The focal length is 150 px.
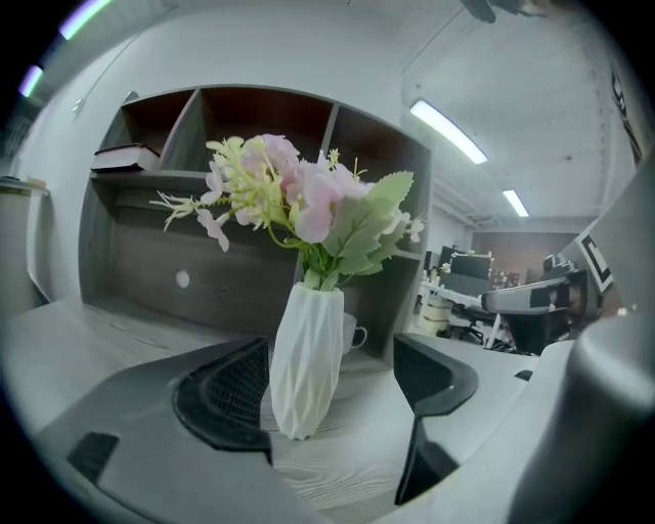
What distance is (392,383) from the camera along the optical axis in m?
0.272

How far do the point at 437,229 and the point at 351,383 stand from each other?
4.255 metres

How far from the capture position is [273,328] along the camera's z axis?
0.382 meters

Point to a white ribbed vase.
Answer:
(306, 358)

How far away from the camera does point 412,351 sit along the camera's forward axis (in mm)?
62

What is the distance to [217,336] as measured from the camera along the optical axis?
0.310m

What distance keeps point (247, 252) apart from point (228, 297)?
0.417ft

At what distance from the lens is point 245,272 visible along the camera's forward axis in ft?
1.162

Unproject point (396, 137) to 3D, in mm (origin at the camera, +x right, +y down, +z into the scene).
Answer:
(159, -298, 294)

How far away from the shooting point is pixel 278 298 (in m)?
0.379

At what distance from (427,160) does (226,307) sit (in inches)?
24.90

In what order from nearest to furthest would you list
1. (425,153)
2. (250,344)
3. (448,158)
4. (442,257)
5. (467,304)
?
1. (250,344)
2. (425,153)
3. (467,304)
4. (448,158)
5. (442,257)

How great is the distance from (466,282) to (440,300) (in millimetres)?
665

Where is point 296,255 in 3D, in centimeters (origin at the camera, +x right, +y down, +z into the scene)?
(-8.3, -1.7, 37.9)

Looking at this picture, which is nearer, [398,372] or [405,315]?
[398,372]

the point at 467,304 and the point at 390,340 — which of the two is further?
the point at 467,304

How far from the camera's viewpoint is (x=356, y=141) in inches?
13.38

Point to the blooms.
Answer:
(298, 200)

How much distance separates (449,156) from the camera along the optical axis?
77.85 inches
